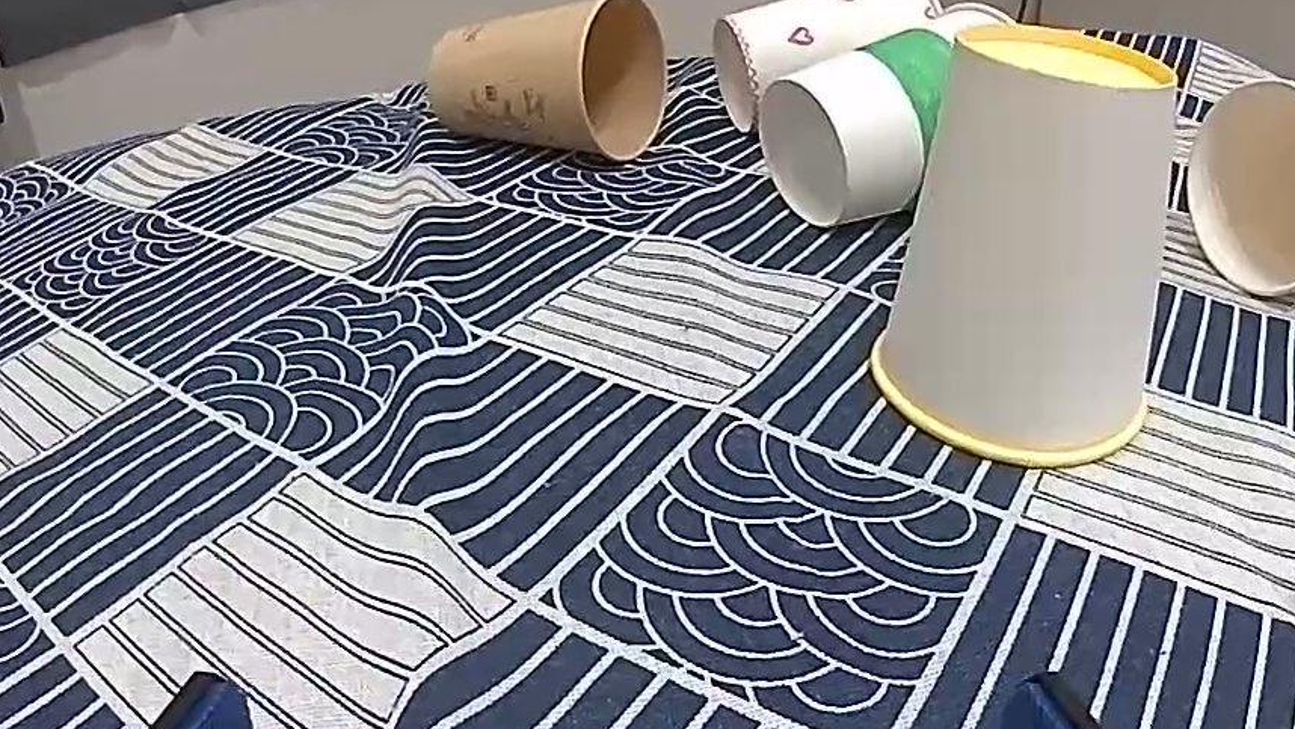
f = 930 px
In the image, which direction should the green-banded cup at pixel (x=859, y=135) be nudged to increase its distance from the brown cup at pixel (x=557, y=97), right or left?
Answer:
Right
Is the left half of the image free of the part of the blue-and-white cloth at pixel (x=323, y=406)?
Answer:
No
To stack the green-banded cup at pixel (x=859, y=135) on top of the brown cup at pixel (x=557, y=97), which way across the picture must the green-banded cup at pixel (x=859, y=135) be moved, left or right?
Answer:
Left
